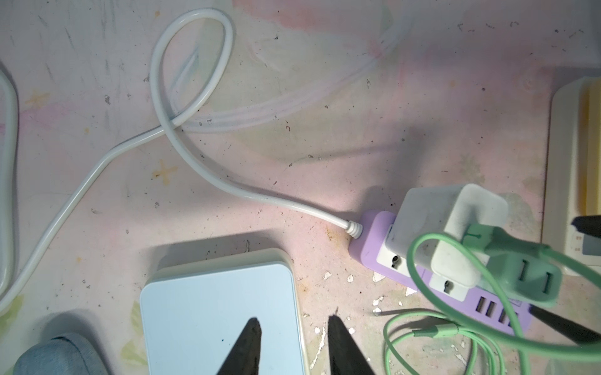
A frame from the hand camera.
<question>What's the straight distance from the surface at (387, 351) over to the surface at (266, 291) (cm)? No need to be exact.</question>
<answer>14 cm</answer>
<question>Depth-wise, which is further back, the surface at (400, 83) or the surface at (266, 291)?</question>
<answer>The surface at (400, 83)</answer>
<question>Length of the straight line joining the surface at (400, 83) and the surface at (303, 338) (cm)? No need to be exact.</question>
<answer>25 cm</answer>
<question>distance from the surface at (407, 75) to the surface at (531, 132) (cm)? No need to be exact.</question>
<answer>14 cm</answer>
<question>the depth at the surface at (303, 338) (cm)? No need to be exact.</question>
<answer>20 cm</answer>
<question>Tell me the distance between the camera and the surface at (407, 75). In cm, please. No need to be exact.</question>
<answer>21 cm</answer>
